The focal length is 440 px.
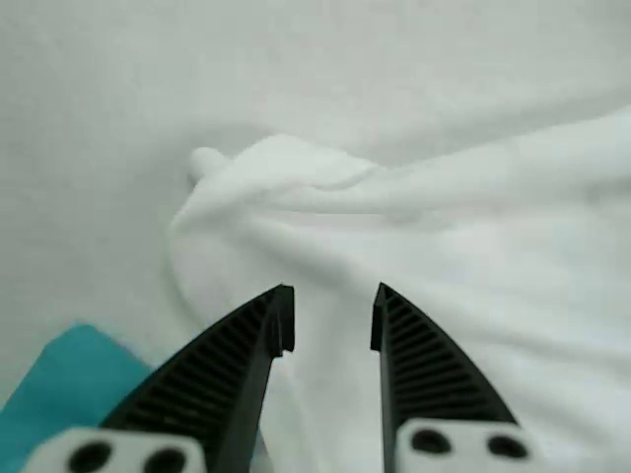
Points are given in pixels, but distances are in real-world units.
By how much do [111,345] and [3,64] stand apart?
109mm

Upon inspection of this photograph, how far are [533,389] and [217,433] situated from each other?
138 mm

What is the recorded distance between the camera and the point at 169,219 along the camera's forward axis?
16.4 cm

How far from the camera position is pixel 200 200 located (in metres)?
0.161

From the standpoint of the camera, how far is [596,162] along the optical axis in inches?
5.82

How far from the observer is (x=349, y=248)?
16.2 centimetres

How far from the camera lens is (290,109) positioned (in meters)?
0.151

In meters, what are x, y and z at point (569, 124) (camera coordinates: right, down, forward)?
(0.083, -0.036, 0.146)

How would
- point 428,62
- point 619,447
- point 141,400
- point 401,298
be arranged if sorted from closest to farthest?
1. point 141,400
2. point 401,298
3. point 428,62
4. point 619,447

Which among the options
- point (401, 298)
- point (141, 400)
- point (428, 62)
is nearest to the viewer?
point (141, 400)

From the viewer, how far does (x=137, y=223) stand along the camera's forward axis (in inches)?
6.52

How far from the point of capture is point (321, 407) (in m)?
0.181

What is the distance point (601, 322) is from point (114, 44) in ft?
0.647

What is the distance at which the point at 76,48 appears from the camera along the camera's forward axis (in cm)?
15.2

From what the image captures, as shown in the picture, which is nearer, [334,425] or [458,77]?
[458,77]

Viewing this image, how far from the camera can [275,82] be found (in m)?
0.149

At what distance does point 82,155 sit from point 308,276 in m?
0.092

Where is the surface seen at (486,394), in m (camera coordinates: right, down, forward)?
(0.033, 0.030, 0.086)

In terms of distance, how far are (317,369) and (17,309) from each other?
0.122 meters

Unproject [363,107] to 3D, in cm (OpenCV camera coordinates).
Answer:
(1.6, -4.3, 14.9)

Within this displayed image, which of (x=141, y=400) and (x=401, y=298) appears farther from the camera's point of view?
(x=401, y=298)

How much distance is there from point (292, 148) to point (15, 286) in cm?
12.3

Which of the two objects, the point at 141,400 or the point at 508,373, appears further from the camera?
the point at 508,373
